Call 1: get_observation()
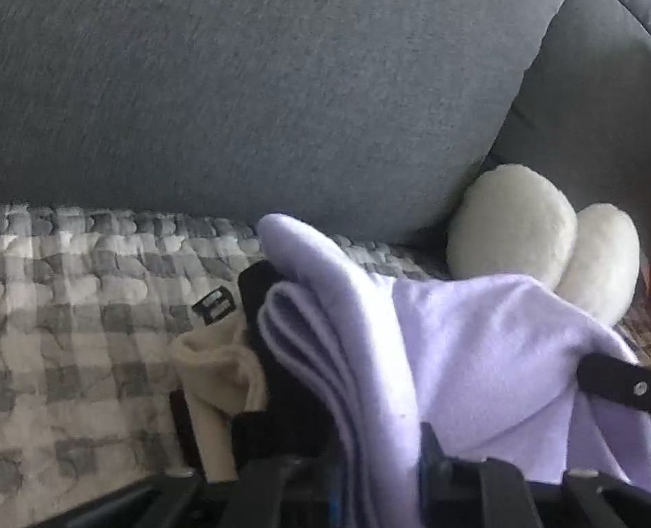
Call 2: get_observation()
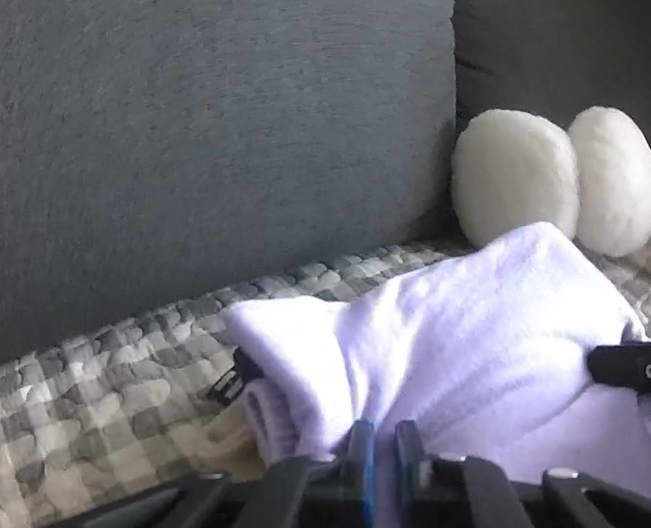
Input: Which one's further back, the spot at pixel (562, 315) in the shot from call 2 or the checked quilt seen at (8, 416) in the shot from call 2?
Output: The checked quilt seen at (8, 416) in the shot from call 2.
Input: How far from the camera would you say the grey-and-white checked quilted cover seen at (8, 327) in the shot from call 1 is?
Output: 8.0 in.
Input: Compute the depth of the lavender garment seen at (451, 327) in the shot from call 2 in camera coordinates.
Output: 6.7 in.
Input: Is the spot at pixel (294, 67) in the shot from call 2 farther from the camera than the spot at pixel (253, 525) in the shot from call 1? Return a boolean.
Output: True
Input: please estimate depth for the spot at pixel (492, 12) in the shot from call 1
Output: 12.7 in.
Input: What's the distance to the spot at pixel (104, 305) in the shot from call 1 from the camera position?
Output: 9.2 in.
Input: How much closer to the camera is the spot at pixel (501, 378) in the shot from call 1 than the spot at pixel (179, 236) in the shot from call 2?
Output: 4.1 in.
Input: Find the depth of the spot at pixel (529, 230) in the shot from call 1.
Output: 13.4 in.
